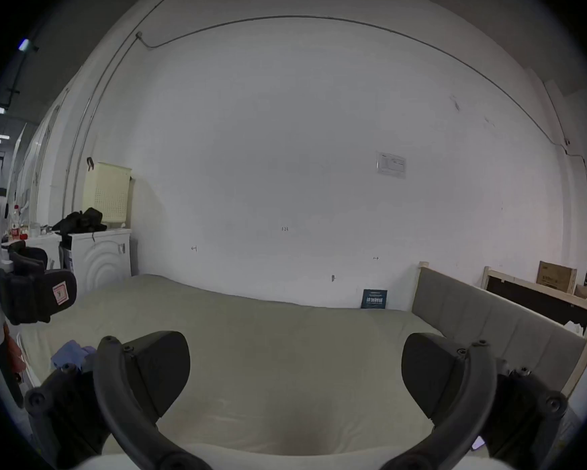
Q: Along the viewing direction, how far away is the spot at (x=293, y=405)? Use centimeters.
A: In camera coordinates, the spot at (x=293, y=405) has a depth of 38.9 cm.
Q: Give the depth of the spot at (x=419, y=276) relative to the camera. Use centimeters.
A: The camera sees the spot at (x=419, y=276) at a depth of 106.6 cm.
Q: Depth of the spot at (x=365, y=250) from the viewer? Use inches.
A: From the lens, the spot at (x=365, y=250) is about 46.3 in away.
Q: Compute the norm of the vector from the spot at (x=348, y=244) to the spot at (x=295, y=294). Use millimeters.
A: Between the spot at (x=348, y=244) and the spot at (x=295, y=294), the distance is 468 mm.
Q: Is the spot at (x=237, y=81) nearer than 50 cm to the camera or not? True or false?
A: False
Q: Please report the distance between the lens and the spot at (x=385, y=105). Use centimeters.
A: The distance between the lens and the spot at (x=385, y=105) is 110.5 cm.
